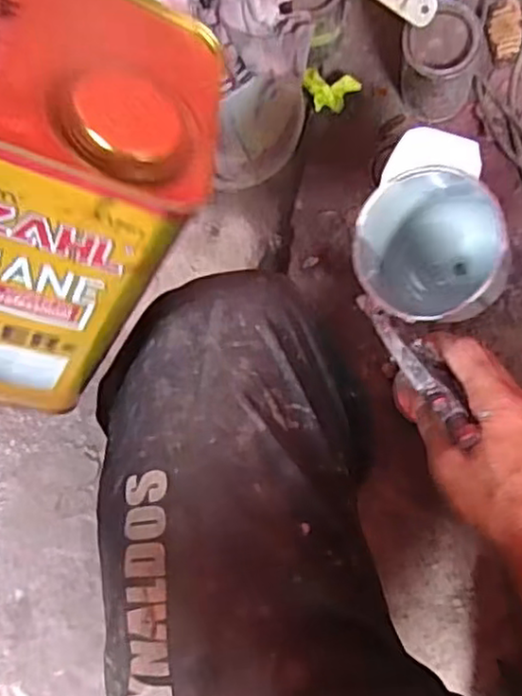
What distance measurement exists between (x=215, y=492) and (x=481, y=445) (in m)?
0.17

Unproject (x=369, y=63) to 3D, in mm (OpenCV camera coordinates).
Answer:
(118, -299, 729)

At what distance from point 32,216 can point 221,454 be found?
0.18 metres

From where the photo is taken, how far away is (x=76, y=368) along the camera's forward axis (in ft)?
1.32

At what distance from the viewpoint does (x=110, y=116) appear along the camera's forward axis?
0.27 metres

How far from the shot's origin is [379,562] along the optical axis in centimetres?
71.1

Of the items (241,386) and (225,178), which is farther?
(225,178)

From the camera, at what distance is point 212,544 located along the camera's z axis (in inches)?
15.26

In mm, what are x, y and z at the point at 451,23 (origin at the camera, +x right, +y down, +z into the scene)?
(178, -297, 630)

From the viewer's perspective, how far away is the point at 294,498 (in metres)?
0.41

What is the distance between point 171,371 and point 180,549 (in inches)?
4.28

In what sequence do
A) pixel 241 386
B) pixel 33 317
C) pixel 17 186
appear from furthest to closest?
pixel 241 386
pixel 33 317
pixel 17 186

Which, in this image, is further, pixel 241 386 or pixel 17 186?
pixel 241 386

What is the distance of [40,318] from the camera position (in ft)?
1.13

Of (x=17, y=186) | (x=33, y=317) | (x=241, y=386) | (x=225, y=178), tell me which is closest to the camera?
(x=17, y=186)

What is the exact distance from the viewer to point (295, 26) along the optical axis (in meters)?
0.51

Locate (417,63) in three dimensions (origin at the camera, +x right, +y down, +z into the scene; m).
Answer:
(0.148, -0.262, 0.636)

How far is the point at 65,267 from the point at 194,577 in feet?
0.63

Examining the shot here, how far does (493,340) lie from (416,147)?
233mm

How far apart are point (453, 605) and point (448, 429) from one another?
363 mm

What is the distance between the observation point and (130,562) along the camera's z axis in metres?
0.41

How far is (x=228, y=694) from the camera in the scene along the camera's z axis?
0.36m

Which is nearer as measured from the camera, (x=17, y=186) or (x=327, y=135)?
(x=17, y=186)
